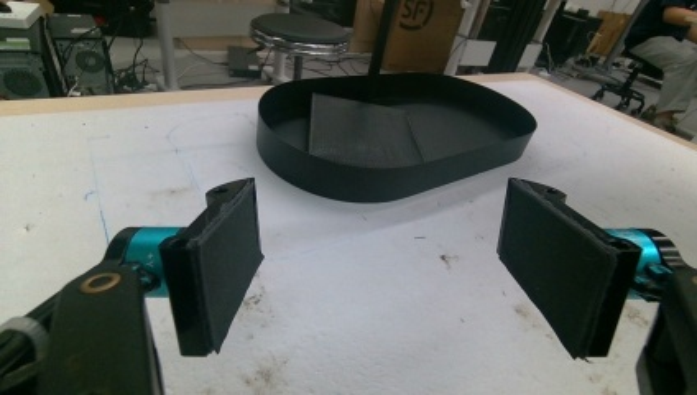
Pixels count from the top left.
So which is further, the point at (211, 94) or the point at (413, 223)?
The more distant is the point at (211, 94).
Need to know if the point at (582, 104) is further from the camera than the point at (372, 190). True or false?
True.
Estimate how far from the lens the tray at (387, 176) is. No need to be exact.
The depth is 24 cm.
